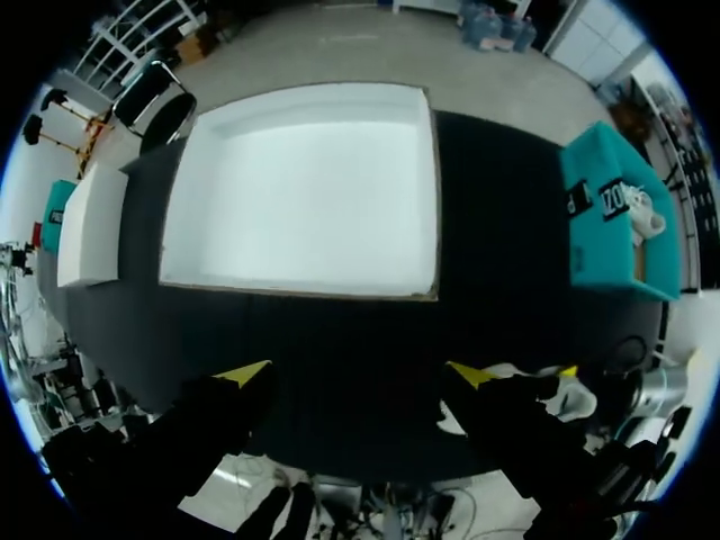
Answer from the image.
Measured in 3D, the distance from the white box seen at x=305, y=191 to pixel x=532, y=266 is 15.3 inches.
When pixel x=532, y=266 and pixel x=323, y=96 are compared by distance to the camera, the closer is pixel x=323, y=96.
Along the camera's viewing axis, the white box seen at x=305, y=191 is 13.5 inches out.
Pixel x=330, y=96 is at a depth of 10.9 inches.
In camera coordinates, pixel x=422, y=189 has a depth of 12.3 inches.
